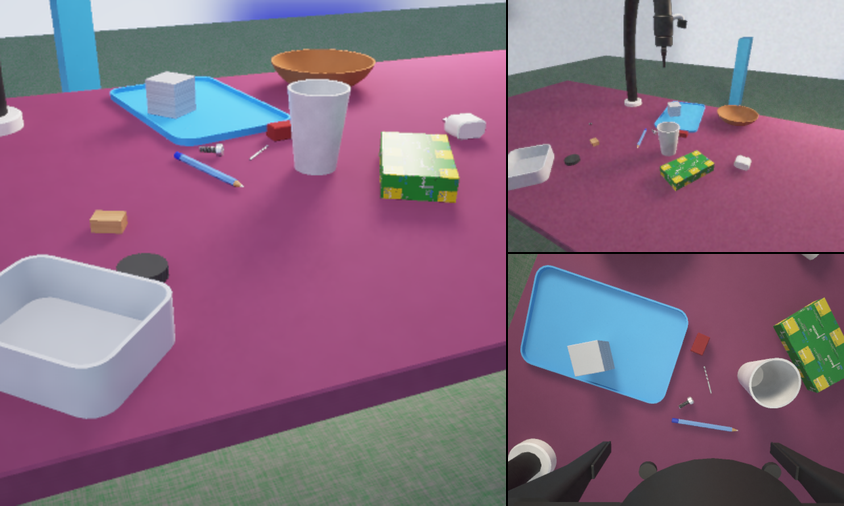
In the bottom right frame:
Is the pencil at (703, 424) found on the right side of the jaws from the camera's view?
Yep.
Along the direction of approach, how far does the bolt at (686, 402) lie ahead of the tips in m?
0.260 meters.
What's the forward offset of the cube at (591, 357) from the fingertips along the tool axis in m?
0.220 meters.
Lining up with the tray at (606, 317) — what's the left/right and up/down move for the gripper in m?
Left: 0.136 meters, up: 0.116 meters.
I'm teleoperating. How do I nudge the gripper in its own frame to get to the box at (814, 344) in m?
Right: 0.230 meters, up: 0.066 meters, forward: 0.232 meters.
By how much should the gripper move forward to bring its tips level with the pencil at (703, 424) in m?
0.260 meters.
